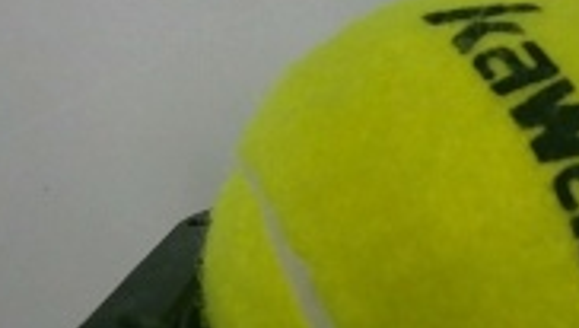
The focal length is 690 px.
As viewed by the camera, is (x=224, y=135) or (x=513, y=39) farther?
(x=224, y=135)

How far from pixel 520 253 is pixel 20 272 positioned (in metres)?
0.115

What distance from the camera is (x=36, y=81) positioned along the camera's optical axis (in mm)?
151

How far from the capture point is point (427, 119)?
0.056 metres

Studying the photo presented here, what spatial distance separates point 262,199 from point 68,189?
9.1 cm

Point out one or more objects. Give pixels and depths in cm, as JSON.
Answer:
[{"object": "yellow tennis ball", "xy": [520, 281], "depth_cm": 5.0}]

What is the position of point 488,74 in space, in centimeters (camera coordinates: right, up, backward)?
(1.7, 0.8, -5.6)

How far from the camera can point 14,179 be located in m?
0.147

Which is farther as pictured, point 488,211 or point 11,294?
point 11,294

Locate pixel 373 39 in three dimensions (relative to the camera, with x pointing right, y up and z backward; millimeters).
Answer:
(8, 11, -63)

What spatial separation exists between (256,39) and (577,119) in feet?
0.323

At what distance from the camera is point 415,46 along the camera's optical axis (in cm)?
6.0

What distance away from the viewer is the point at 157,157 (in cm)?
14.2

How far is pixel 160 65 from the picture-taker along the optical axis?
0.147 m

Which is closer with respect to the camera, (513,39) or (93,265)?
(513,39)

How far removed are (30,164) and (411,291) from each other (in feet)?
0.366

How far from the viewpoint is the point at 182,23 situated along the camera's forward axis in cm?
14.8

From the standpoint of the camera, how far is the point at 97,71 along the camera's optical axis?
149 millimetres
